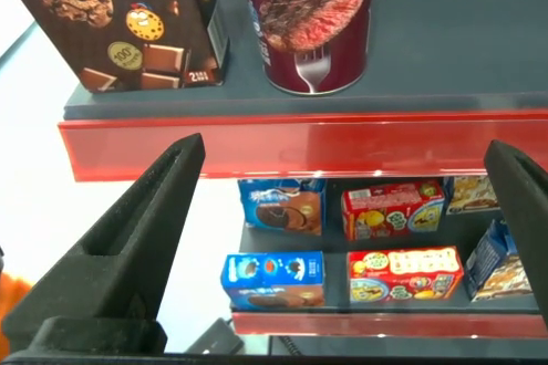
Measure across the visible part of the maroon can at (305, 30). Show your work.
Real span ≈ 6.0 cm
Opposite edges: (257, 30), (368, 30)
Span in pixels = 368 − 257 = 111 px
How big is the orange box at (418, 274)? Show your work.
Real span ≈ 14.9 cm
Opposite edges: (350, 278), (462, 272)
Span in pixels = √((462 − 350)² + (278 − 272)²) = 112 px
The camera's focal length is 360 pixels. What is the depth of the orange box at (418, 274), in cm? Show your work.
Depth = focal length × real span ÷ span in pixels = 360 × 14.9 ÷ 112 = 47.9 cm
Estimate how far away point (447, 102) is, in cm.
20.8
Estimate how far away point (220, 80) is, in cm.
22.1
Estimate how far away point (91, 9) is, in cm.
18.3
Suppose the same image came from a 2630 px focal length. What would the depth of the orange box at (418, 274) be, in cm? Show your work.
Depth = focal length × real span ÷ span in pixels = 2630 × 14.9 ÷ 112 = 349.9 cm
